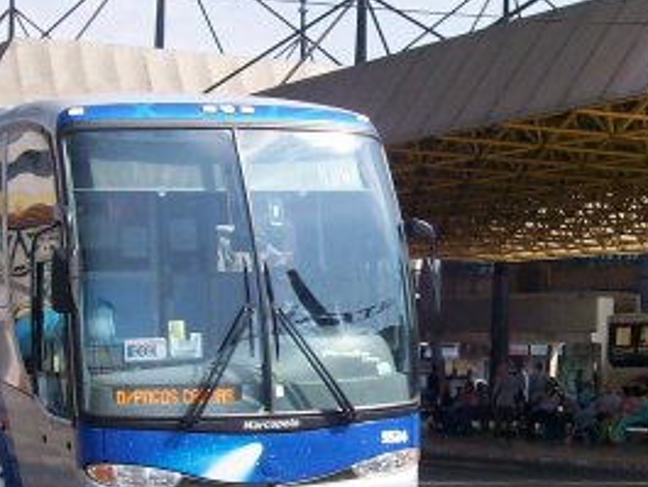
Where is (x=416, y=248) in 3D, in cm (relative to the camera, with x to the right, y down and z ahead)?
(301, 16, 5750)

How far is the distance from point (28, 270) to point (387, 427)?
2844mm

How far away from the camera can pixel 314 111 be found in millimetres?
13340

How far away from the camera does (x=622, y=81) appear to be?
23.2 meters

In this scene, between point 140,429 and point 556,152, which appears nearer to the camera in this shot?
point 140,429

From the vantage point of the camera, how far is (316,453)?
40.2ft

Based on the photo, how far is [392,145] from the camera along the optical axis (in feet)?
101

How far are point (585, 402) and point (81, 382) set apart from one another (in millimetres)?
26168

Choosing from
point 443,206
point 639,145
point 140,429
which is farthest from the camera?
point 443,206

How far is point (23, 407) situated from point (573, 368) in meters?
43.1

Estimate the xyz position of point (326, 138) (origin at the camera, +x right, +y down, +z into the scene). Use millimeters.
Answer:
(20, -772, 13094)

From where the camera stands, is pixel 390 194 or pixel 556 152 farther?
pixel 556 152

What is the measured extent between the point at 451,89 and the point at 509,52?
1.92 meters

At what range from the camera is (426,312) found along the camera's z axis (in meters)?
14.7

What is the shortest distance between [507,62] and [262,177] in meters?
14.3

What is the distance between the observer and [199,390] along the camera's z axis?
1201 cm

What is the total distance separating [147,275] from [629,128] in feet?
59.1

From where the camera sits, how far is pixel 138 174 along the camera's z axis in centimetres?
1250

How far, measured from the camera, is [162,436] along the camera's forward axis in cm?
1196

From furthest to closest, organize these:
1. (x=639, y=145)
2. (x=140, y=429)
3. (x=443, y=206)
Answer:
(x=443, y=206)
(x=639, y=145)
(x=140, y=429)

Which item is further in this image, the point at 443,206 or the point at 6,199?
the point at 443,206

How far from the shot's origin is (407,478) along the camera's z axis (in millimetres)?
12678

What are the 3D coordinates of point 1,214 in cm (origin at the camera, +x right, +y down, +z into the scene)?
(-246, -22, 1388)
